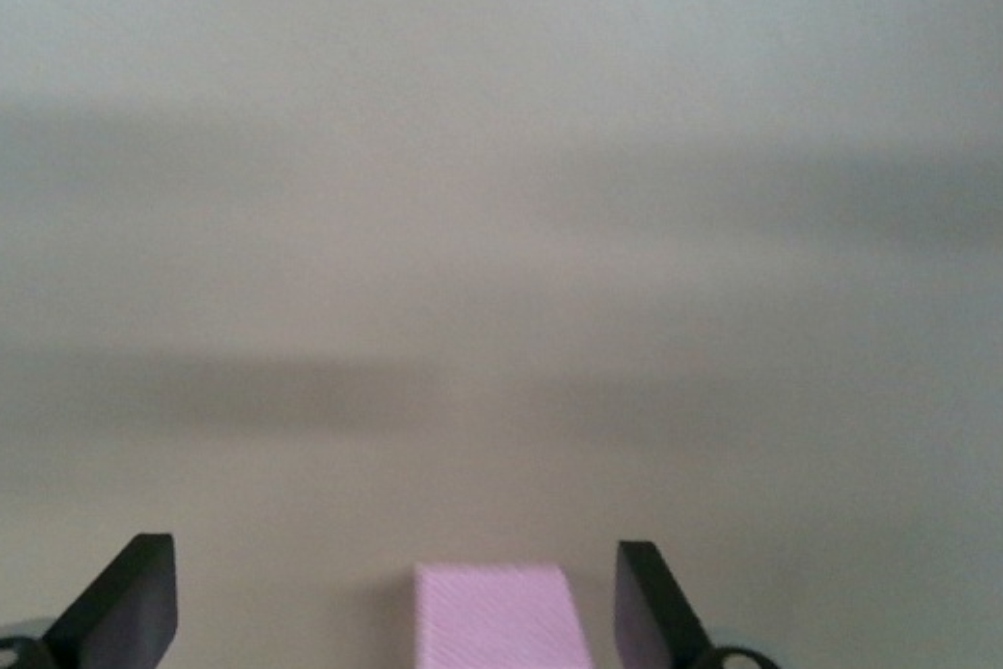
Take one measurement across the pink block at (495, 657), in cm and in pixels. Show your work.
Actual size ≈ 6.0 cm
Edges: (417, 657), (589, 657)
Apparent size = 589 - 417 = 172 px
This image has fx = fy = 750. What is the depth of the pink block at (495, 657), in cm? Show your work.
Distance = focal length · actual size / apparent size = 750 · 6.0 / 172 = 26.2 cm
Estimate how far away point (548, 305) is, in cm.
27.0
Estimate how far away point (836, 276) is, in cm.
27.2
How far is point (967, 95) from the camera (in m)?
0.253
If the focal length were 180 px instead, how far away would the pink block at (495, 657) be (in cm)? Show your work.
Distance = focal length · actual size / apparent size = 180 · 6.0 / 172 = 6.3 cm
